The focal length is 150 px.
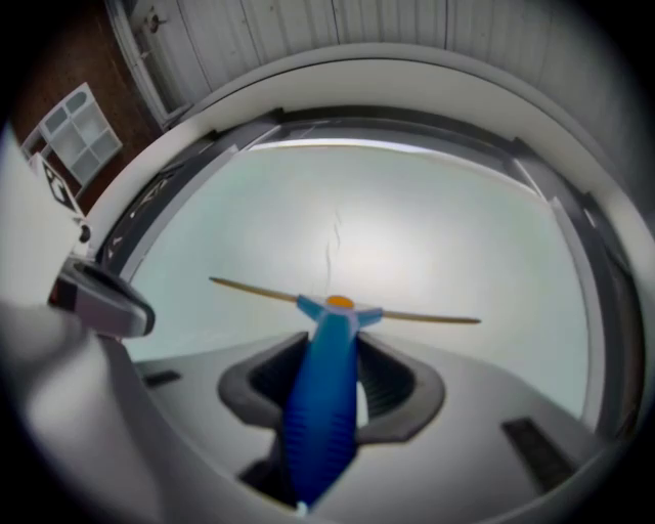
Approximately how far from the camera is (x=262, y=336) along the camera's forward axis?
0.741 ft

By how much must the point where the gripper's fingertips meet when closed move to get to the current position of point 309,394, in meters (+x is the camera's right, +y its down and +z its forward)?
(-0.004, 0.015, -0.046)

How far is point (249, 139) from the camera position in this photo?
0.750m

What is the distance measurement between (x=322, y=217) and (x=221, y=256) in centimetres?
26.1

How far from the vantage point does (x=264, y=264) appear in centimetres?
29.8

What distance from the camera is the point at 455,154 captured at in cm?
64.3

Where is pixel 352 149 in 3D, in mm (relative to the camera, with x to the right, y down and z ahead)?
(80, -408, 510)

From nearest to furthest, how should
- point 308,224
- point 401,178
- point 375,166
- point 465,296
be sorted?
1. point 465,296
2. point 308,224
3. point 401,178
4. point 375,166

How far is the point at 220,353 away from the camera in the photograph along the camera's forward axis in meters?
0.207

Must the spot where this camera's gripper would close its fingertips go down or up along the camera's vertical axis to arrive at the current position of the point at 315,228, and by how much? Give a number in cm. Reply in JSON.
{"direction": "up", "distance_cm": 11.6}

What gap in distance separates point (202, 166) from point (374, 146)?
0.803 meters

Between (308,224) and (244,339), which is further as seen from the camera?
(308,224)

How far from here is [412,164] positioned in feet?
1.396

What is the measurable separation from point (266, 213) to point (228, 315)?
262 millimetres

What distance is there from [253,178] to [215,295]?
17.27 inches

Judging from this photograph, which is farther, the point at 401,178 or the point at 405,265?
the point at 401,178

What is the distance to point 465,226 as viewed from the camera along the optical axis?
283mm

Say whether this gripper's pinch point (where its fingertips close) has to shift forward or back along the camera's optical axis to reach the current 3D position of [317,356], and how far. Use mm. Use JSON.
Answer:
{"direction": "back", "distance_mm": 24}

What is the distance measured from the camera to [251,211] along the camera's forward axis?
0.394m

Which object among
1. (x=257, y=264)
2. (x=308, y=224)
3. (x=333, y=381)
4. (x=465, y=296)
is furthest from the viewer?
(x=308, y=224)

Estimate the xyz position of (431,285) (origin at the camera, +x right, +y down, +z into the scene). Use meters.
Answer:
(0.171, 0.047, 0.234)

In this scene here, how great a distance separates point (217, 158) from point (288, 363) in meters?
0.986

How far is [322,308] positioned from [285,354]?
0.051 m

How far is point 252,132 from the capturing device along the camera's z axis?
0.746 meters

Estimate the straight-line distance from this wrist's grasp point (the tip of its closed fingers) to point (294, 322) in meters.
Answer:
0.146

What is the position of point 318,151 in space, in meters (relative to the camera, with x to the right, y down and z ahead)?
(-0.049, -0.415, 0.533)

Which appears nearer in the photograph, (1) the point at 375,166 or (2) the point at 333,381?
(2) the point at 333,381
